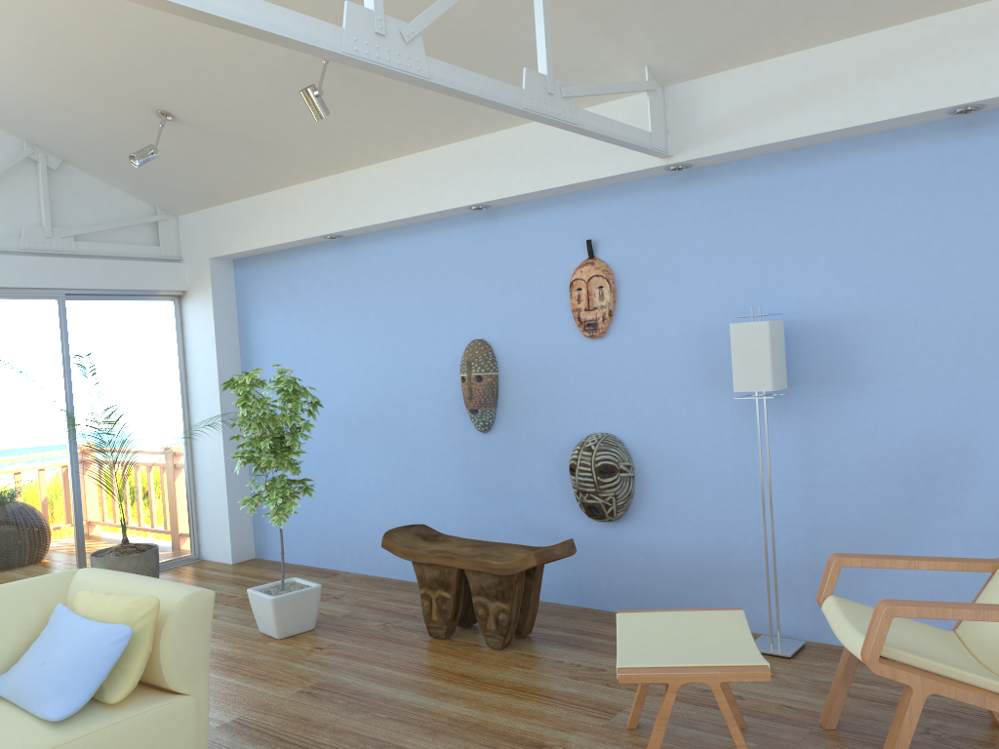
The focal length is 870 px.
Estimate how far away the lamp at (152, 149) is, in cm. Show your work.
Edge pixels: (170, 113), (135, 167)
Physical span ≈ 36.2 cm
Span in the image = √((170 − 135)² + (167 − 113)²) = 64 px
Distance from the camera = focal length × physical span ÷ span in the image = 870 × 36.2 ÷ 64 = 492.1 cm
